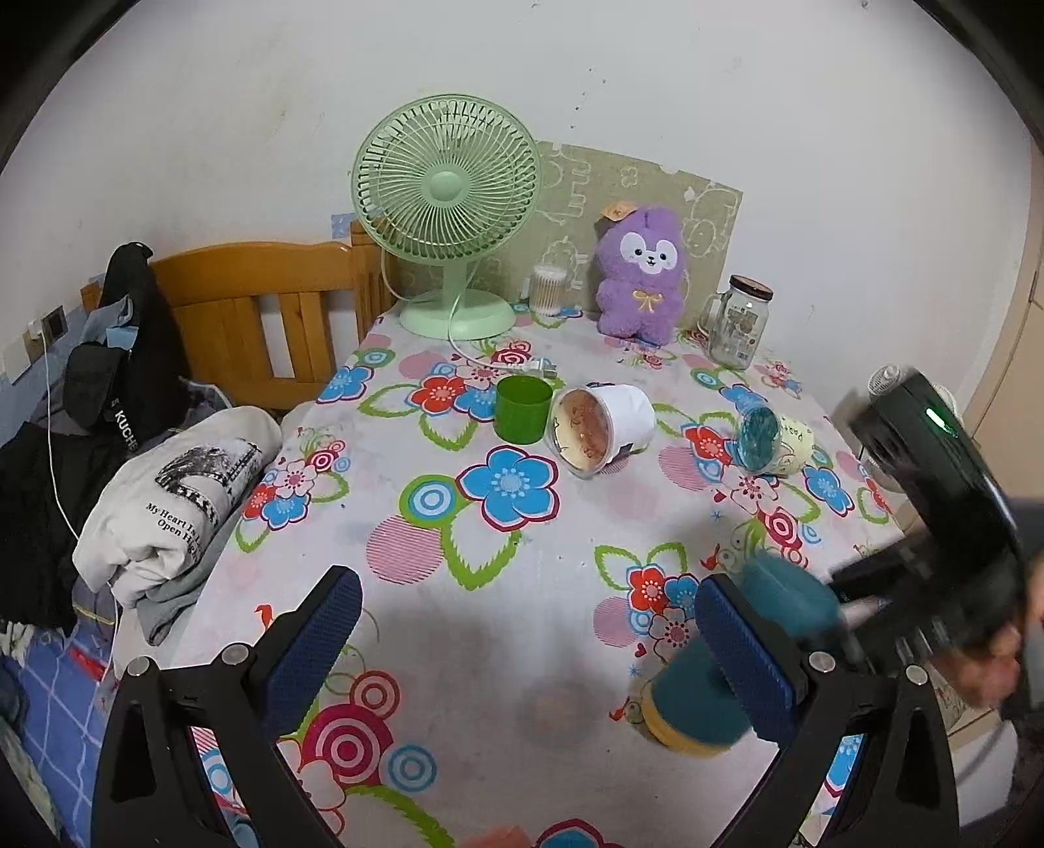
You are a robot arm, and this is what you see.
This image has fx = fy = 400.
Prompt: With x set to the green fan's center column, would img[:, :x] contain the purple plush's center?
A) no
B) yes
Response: A)

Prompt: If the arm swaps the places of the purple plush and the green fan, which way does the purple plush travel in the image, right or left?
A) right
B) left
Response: B)

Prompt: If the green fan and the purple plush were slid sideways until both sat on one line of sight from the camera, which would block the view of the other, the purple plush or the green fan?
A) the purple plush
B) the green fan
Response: B)

